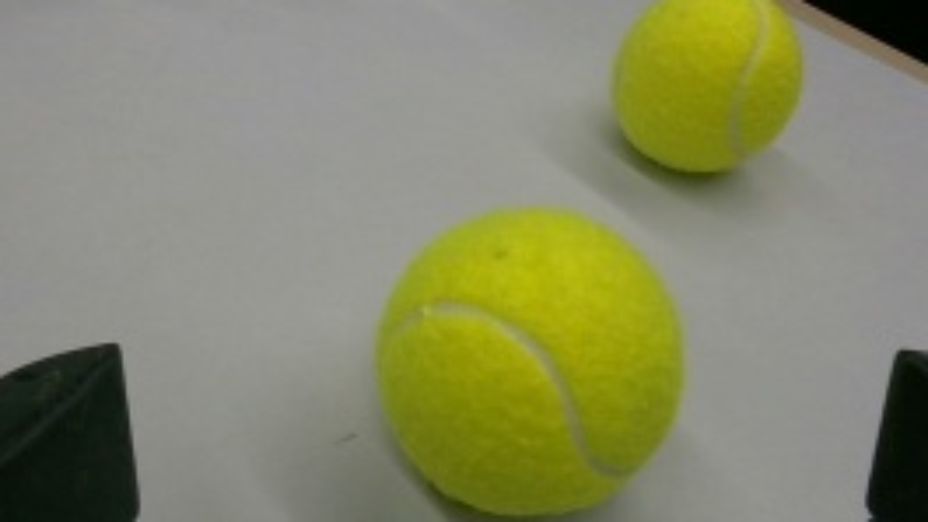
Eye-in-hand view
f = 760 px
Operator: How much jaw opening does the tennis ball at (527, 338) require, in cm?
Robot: 6
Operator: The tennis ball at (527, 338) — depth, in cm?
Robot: 14
